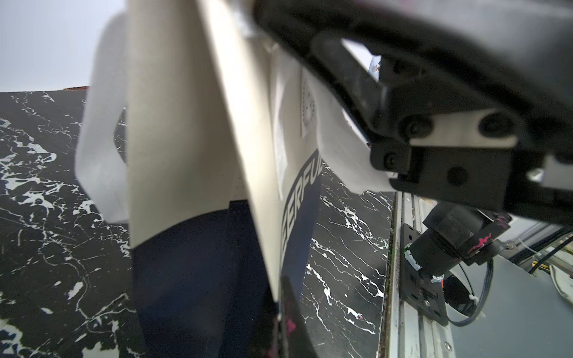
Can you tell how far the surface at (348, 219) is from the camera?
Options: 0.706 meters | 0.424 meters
0.424 meters

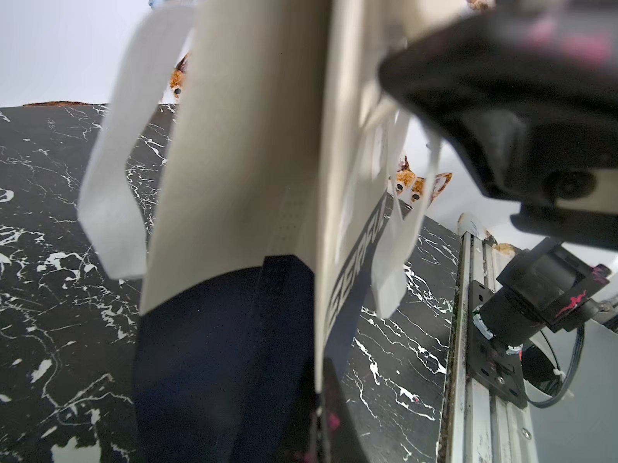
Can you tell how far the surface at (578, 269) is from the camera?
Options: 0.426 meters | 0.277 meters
0.277 meters

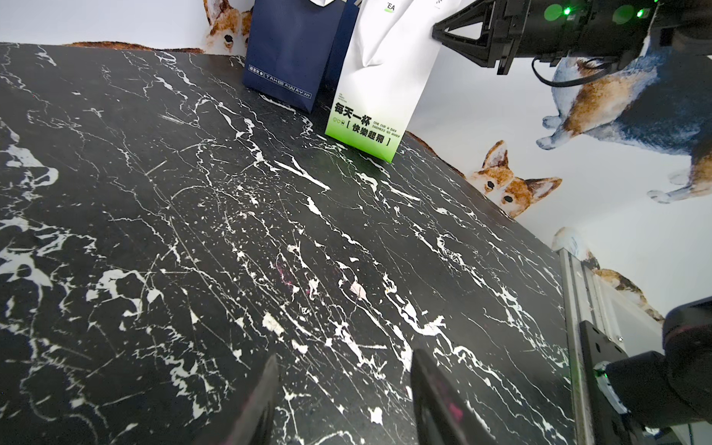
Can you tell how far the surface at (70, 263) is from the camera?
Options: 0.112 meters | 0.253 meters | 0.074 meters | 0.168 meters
0.168 meters

